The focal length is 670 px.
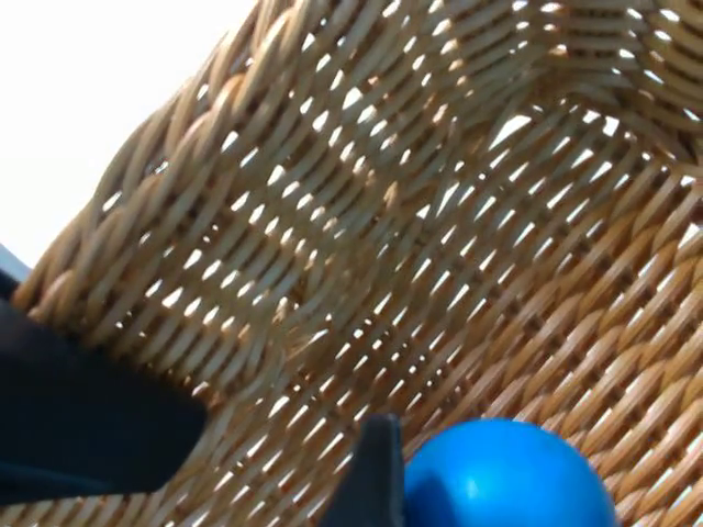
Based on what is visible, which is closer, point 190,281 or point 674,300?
point 190,281

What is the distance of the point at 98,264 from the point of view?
0.14m

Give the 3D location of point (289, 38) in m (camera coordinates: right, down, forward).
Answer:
(-0.013, -0.052, 0.144)

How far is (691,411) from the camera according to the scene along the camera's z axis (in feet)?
0.65

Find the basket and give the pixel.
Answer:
(417, 220)

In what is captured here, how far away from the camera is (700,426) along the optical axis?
0.642ft

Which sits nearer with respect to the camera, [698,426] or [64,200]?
[698,426]

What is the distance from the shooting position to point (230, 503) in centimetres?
19.3

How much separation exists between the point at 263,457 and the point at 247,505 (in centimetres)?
1.4

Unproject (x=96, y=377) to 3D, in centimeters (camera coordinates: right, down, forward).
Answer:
(-4.8, 1.8, 12.8)

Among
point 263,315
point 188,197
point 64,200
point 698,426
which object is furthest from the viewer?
point 64,200

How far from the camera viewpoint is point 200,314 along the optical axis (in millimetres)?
156

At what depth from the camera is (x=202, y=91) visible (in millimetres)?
143

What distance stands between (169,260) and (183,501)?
0.07 metres

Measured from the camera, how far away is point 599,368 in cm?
20.1

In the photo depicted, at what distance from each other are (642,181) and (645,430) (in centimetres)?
7.5

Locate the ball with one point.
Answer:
[505,478]

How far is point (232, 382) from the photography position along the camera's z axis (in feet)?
0.55

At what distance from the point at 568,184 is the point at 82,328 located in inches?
5.73
